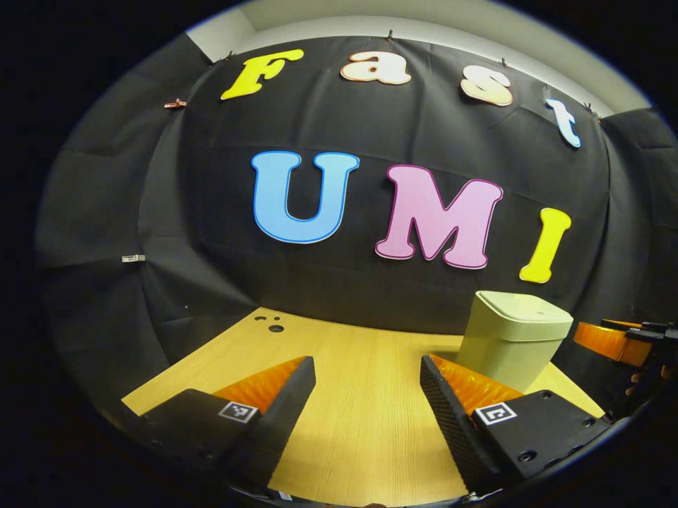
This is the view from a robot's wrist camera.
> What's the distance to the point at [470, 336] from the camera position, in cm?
Around 43.2 centimeters.
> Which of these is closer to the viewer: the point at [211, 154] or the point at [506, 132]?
Going with the point at [506, 132].
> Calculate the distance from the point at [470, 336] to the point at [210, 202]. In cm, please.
I get 92.4 centimeters.
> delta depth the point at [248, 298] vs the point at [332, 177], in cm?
About 18.4 centimeters.
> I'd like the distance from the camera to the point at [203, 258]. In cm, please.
It's roughly 75.2 centimeters from the lens.
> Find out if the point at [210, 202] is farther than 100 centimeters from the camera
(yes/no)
no
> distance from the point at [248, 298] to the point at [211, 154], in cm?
63.0 centimeters
